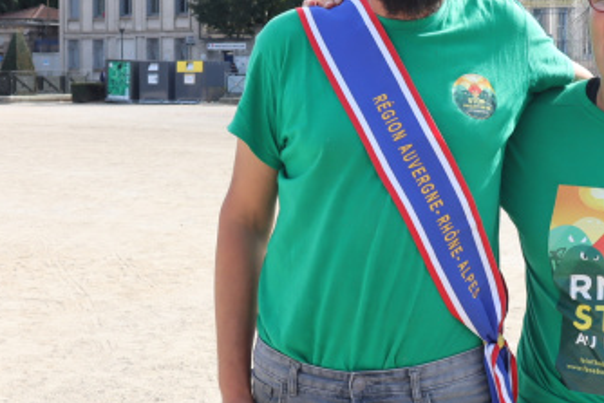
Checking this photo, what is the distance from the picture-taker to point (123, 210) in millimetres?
12706

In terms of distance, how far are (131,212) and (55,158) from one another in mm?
7049

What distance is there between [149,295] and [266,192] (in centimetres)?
590

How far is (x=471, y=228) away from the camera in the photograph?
2.41m

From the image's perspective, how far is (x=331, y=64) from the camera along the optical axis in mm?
2450

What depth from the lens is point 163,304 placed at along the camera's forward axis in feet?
26.7

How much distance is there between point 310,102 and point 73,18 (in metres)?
62.8

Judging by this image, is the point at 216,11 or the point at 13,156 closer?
the point at 13,156

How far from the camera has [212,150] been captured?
20.6 metres

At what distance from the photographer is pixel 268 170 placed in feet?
8.46

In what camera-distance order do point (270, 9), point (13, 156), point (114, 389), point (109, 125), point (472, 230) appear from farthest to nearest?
1. point (270, 9)
2. point (109, 125)
3. point (13, 156)
4. point (114, 389)
5. point (472, 230)

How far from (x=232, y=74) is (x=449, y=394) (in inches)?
1680

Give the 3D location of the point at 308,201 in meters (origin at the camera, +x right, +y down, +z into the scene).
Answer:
(0.01, 0.00, 2.45)

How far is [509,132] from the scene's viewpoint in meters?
2.52

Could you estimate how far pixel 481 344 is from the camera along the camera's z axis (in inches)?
97.2

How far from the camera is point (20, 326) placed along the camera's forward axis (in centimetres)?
753

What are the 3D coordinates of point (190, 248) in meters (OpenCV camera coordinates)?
(-0.90, 0.38, 10.26)

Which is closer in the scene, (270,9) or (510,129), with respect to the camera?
(510,129)

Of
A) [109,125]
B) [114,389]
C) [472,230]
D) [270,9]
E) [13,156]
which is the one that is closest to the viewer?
[472,230]

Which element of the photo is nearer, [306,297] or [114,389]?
[306,297]

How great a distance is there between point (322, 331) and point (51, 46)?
6356 centimetres

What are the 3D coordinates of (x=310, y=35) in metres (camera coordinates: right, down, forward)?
(0.02, -0.34, 2.50)

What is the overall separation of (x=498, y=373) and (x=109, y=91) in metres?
45.2
